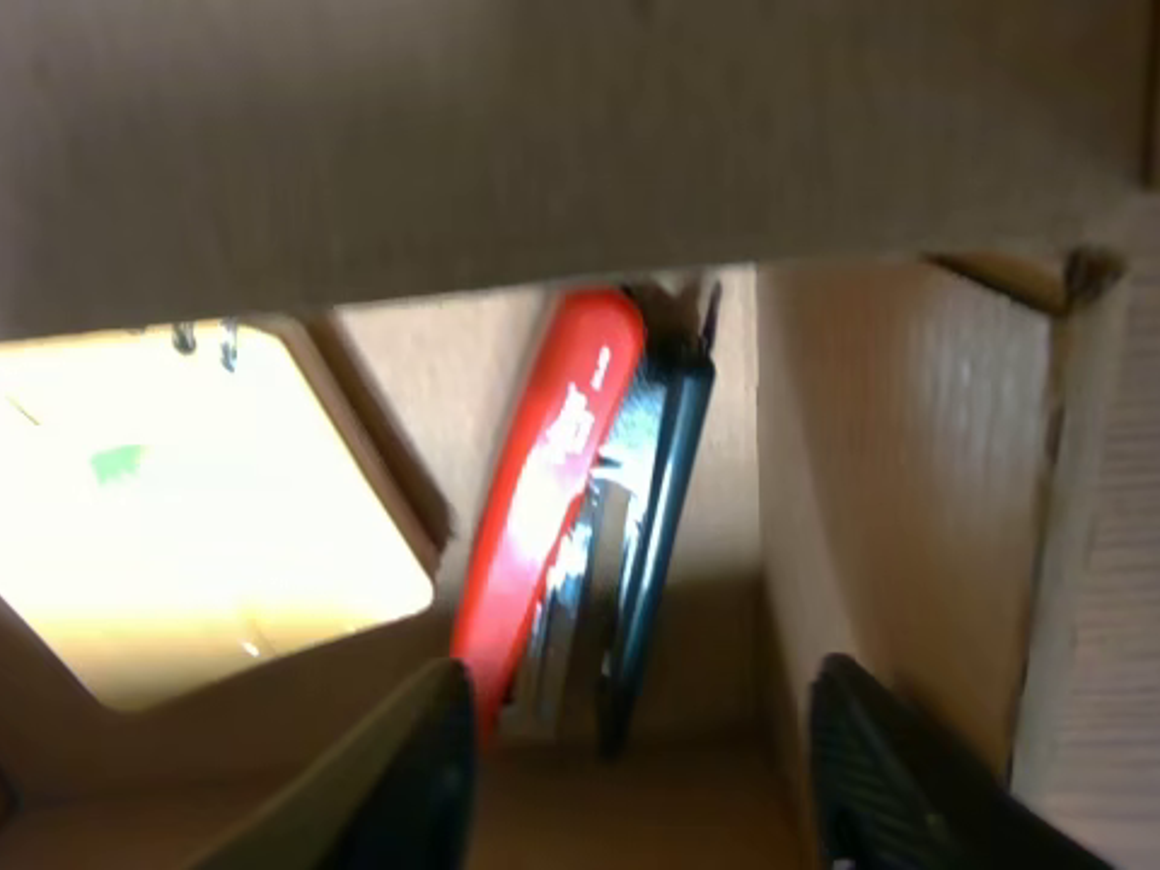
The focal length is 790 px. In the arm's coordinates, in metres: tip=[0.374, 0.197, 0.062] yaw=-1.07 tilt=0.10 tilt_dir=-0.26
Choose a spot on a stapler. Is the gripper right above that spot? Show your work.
Stapler: pixel (619, 387)
Spot straight below the gripper: (617, 519)
Offset right in the picture ≈ 0.001 m
Offset up in the picture ≈ 0.027 m
Picture right, in the arm's axes = (cos(yaw), sin(yaw)) = (cos(-1.07), sin(-1.07)) = (0.480, -0.877)
Picture up, in the arm's axes = (-sin(yaw), cos(yaw)) = (0.877, 0.480)
Move = offset right × picture right + offset up × picture up = 0.001 × (0.480, -0.877) + 0.027 × (0.877, 0.480) = (0.024, 0.012) m
New position = tip + move = (0.374, 0.197) + (0.024, 0.012) = (0.398, 0.209) m
Length of the move = √(0.024² + 0.012²) = 0.027 m
Lined up (within 0.02 m)? 0.027 ≥ 0.02, so no
